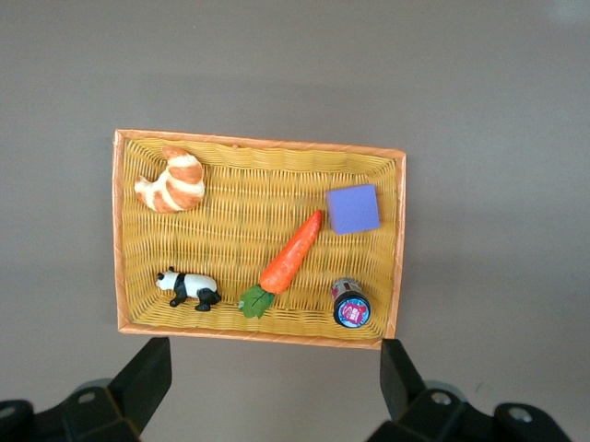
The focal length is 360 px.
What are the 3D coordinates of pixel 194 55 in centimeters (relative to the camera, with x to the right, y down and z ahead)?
(-15.2, -24.9, 52.2)

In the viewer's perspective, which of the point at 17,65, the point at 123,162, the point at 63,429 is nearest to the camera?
the point at 63,429

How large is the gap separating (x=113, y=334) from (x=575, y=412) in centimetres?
77.1

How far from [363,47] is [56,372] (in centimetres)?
70.2

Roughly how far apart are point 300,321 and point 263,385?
0.134 meters

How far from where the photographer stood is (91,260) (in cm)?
55.4

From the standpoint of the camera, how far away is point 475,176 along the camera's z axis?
21.59 inches

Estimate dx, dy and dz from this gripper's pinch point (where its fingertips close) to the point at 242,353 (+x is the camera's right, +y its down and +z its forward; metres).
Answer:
(-0.078, 0.145, 0.411)

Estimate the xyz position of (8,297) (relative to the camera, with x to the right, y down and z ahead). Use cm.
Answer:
(-45.6, 11.5, 55.8)

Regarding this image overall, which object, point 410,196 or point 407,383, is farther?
point 410,196

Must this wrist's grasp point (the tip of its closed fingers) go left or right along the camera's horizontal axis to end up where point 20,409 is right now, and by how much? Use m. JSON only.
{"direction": "left", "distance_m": 0.066}

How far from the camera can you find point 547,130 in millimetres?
542

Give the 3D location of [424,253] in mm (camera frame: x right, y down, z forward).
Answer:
(199, 45, 561)

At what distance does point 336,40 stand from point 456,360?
53.9cm

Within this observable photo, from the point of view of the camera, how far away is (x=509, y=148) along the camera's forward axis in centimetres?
54.4

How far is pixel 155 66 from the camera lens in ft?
1.717

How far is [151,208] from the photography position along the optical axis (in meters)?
0.508

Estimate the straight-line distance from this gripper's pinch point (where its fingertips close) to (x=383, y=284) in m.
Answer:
0.380

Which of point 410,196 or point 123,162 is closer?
point 123,162

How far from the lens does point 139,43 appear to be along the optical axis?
0.519 metres

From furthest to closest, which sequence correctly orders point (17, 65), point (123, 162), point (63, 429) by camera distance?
point (17, 65) > point (123, 162) > point (63, 429)

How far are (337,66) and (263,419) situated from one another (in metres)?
0.573

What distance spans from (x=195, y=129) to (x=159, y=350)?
452mm

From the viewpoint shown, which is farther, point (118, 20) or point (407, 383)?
point (118, 20)

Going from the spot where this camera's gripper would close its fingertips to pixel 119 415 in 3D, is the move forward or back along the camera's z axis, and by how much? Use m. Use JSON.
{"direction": "back", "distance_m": 0.073}

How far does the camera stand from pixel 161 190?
0.498m

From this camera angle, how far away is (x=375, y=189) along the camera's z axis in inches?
20.69
